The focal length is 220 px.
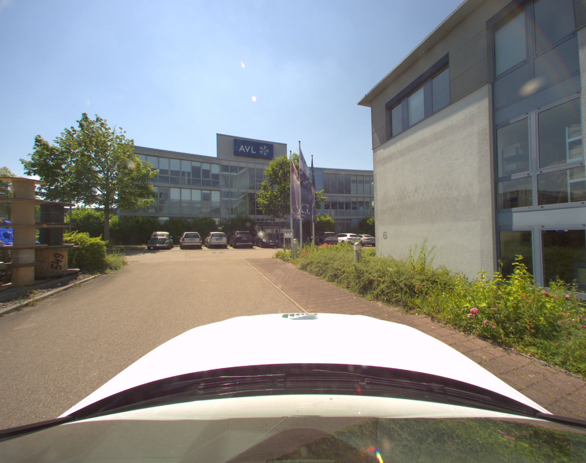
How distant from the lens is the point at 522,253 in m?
6.96

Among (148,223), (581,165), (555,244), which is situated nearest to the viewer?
(581,165)

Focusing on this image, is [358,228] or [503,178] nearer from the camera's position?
[503,178]

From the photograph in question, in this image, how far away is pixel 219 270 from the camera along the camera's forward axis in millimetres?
8593

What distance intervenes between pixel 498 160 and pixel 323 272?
6856 mm

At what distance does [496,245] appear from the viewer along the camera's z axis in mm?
7014

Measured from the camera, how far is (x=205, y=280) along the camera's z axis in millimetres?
6973

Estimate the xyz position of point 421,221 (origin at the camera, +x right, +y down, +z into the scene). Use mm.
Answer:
(5383, -354, 9507)

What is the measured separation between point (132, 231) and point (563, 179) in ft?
94.4

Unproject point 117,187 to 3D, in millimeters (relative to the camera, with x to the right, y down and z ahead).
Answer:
(-16217, -3821, 19828)

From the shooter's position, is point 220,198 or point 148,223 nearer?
point 148,223

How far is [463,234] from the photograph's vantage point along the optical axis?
7.87 meters

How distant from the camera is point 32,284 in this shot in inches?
228

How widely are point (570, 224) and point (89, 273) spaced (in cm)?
1448

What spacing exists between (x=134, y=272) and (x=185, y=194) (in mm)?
21936

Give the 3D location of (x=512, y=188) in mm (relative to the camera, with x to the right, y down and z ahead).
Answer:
(6931, -1307, 7044)

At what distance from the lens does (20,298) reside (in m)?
4.68

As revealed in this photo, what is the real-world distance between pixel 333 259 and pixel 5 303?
8106mm

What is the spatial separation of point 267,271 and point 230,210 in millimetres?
23498

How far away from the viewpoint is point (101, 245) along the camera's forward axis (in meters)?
8.30

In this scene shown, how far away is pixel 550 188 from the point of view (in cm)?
669

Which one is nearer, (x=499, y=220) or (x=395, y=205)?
(x=499, y=220)

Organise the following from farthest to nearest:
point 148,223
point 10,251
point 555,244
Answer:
point 148,223, point 555,244, point 10,251
